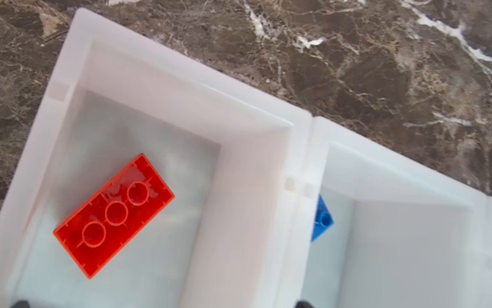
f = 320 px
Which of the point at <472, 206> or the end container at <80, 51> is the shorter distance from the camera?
The end container at <80, 51> is the nearer one.
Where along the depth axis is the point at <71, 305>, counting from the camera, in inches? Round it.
Close to 7 in.
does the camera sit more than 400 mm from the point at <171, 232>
no
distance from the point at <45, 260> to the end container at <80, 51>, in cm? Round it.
Looks like 12 cm.
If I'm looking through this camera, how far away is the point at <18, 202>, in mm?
Estimated at 102 mm.
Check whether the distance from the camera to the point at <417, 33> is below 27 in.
yes
